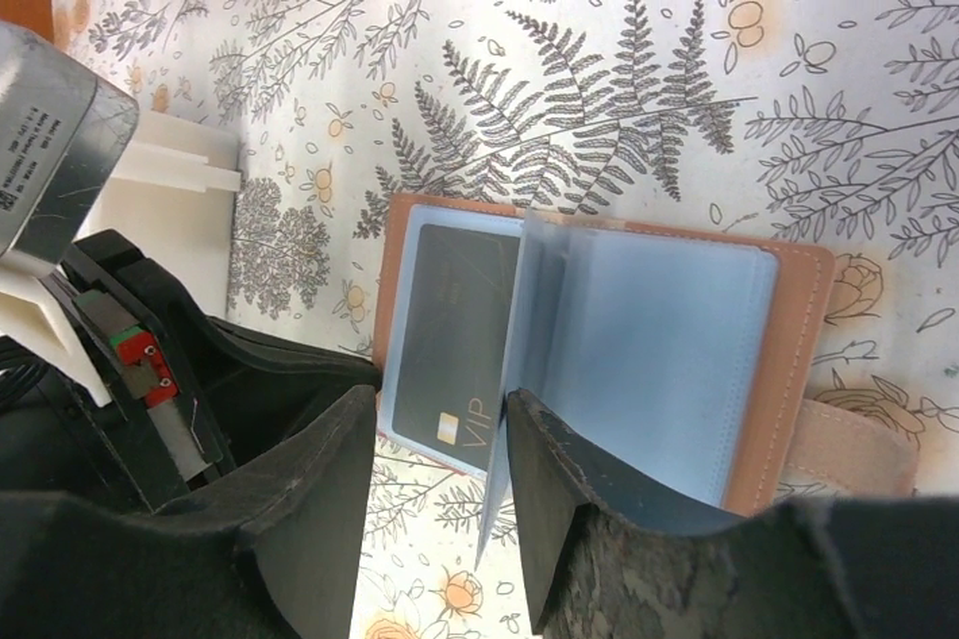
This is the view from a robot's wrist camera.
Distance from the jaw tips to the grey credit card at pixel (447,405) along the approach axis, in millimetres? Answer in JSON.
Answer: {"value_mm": 39}
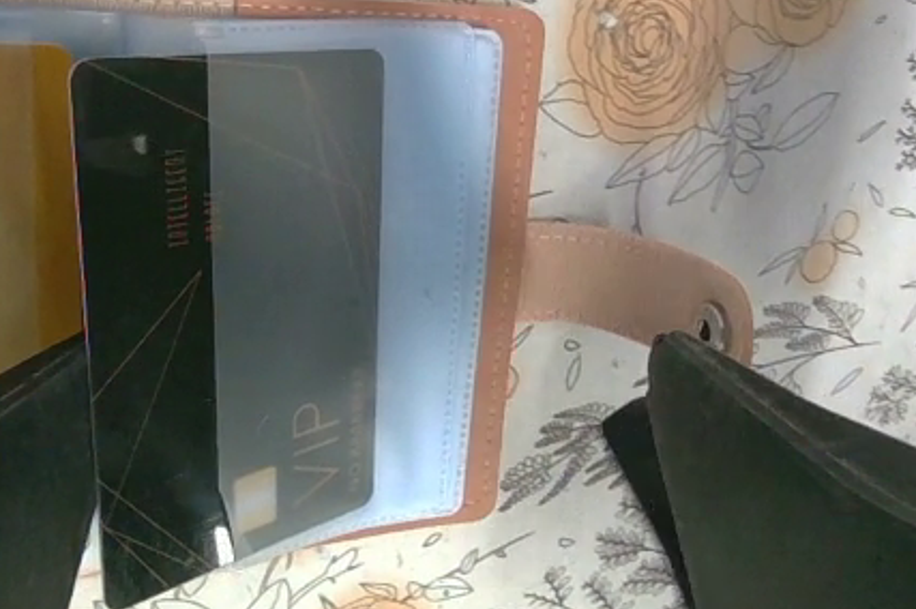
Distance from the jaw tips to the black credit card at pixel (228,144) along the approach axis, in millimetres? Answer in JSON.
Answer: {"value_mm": 17}
